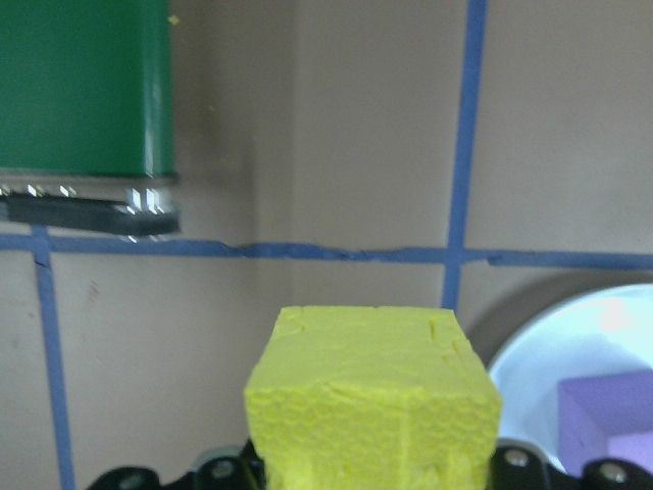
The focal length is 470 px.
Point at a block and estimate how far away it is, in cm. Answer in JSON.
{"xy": [372, 395], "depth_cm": 10.7}
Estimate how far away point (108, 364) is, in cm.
29.5
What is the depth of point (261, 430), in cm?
11.0
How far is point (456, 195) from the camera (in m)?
0.268
